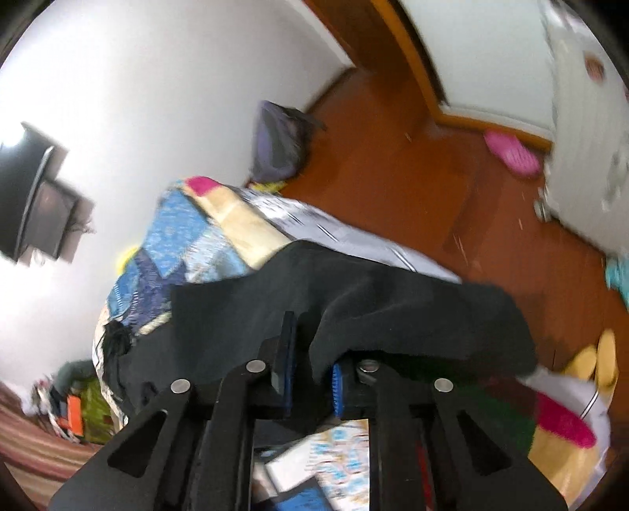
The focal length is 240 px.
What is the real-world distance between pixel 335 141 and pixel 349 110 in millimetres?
295

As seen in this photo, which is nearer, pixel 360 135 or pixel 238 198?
pixel 238 198

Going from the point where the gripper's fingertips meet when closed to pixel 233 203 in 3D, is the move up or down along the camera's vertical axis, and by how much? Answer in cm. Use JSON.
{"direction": "up", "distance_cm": 18.7}

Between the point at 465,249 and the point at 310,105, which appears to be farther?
the point at 310,105

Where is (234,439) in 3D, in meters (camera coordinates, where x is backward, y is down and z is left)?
(-0.048, 0.046, 0.019)

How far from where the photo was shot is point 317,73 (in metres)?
1.379

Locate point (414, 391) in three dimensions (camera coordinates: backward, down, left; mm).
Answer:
(-66, 43, -36)

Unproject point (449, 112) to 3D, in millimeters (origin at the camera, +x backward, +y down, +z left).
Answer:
(-700, -586, -564)

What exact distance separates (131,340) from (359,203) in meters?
0.885

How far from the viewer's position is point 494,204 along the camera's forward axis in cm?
58.0

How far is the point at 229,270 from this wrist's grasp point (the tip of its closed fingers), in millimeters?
340

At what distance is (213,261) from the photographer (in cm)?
48.2

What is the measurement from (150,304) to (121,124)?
3.536 feet

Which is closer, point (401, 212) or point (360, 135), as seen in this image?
point (401, 212)

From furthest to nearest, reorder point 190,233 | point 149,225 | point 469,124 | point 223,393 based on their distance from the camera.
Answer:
point 149,225 > point 469,124 > point 190,233 > point 223,393

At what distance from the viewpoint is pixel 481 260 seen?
562 mm

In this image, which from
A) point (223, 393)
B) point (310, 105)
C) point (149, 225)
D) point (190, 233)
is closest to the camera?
point (223, 393)

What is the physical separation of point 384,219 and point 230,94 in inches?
45.82

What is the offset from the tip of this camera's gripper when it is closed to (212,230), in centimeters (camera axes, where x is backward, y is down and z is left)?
(-43.9, -11.3, 23.7)

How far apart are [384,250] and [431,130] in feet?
2.654

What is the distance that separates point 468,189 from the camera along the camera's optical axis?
0.658 meters

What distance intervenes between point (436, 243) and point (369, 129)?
0.740 m

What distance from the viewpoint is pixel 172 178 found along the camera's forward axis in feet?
3.898

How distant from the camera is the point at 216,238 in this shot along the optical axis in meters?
0.534

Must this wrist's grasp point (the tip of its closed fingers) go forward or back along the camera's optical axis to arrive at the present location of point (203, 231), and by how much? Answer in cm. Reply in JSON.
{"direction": "forward", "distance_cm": 45.6}

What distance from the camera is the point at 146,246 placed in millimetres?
598

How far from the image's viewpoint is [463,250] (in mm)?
609
